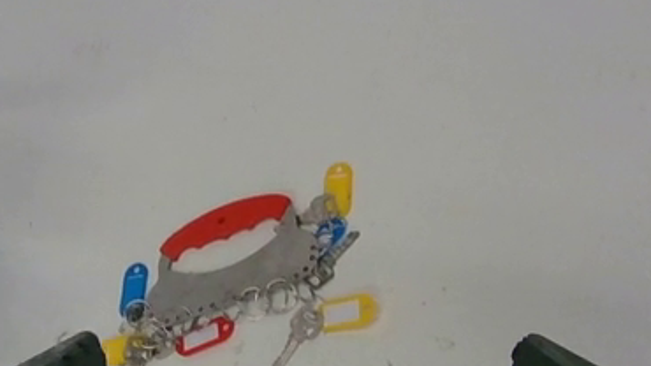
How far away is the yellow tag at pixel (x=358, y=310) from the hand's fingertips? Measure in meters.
0.327
